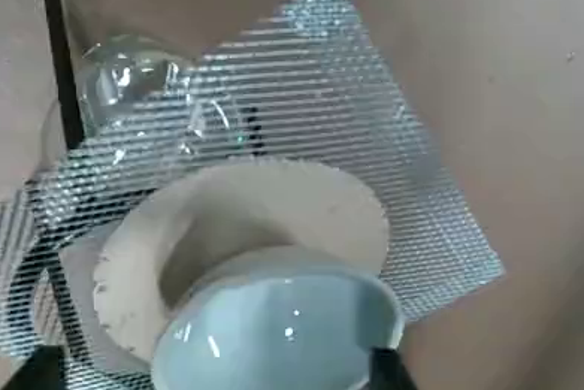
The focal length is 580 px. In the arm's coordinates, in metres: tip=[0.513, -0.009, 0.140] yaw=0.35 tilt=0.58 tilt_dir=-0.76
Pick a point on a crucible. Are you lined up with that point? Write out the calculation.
Crucible: at (272, 345)
Where the gripper would land: (221, 362)
Offset right in the picture: about 0.012 m
Offset up in the picture: about 0.010 m
Picture right, in the arm's axes = (cos(yaw), sin(yaw)) = (cos(0.35), sin(0.35)) = (0.939, 0.343)
Picture up, in the arm's axes = (-sin(yaw), cos(yaw)) = (-0.343, 0.939)
Move = offset right * picture right + offset up * picture up = 0.012 * (0.939, 0.343) + 0.010 * (-0.343, 0.939) = (0.008, 0.014) m
Goal = tip + move = (0.513, -0.009) + (0.008, 0.014) = (0.521, 0.005) m
Length of the move = sqrt(0.008^2 + 0.014^2) = 0.016 m
Lined up (within 0.02 m)? 0.016 < 0.02, so yes
